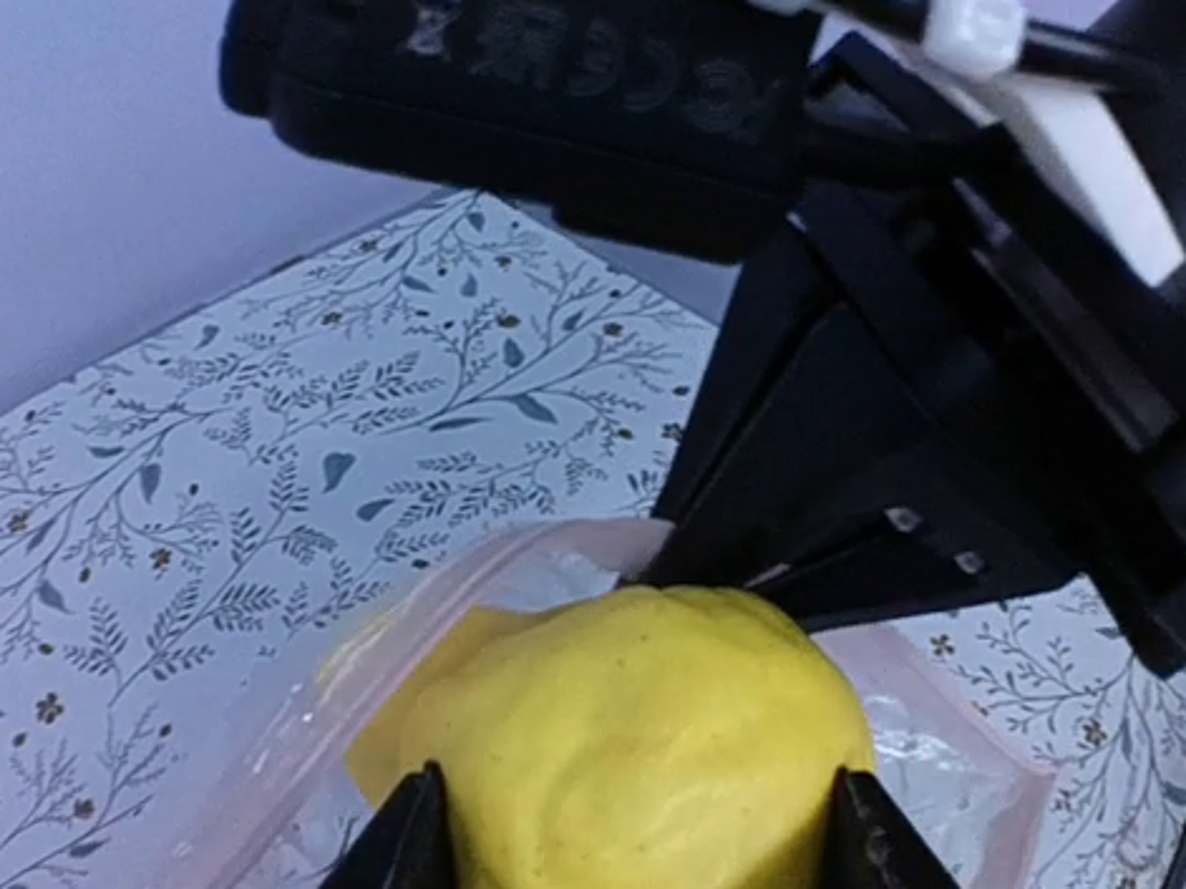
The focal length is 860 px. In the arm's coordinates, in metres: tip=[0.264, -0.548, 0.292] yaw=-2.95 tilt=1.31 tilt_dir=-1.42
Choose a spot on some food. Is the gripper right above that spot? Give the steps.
Food: pixel (638, 744)
Spot straight below the gripper: (637, 813)
Gap right in the picture ≈ -0.003 m
Gap up in the picture ≈ 0.001 m
Picture right, in the arm's axes = (cos(yaw), sin(yaw)) = (cos(-2.95), sin(-2.95)) = (-0.982, -0.190)
Picture up, in the arm's axes = (-sin(yaw), cos(yaw)) = (0.190, -0.982)
Move = gap right · picture right + gap up · picture up = -0.003 · (-0.982, -0.190) + 0.001 · (0.190, -0.982) = (0.003, 0.000) m
Goal = tip + move = (0.264, -0.548) + (0.003, 0.000) = (0.267, -0.548) m
Length of the move = √(0.003² + 0.000²) = 0.003 m
Lined up (within 0.02 m)? 0.003 < 0.02, so yes
